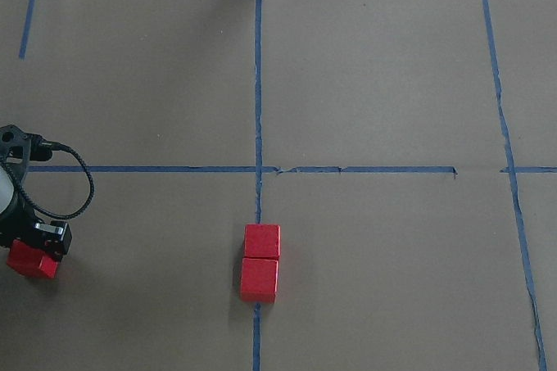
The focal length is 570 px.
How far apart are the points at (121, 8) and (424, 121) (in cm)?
56.4
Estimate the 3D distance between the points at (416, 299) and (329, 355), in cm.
15.0
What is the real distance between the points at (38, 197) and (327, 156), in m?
0.448
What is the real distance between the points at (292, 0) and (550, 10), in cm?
45.7
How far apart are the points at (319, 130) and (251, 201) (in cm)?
16.6
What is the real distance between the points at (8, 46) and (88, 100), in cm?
18.3
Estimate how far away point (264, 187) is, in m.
0.891
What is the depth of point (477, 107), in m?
0.940
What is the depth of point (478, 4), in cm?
101.9
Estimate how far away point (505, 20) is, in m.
1.006
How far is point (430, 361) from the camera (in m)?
0.795
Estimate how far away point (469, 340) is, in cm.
80.5
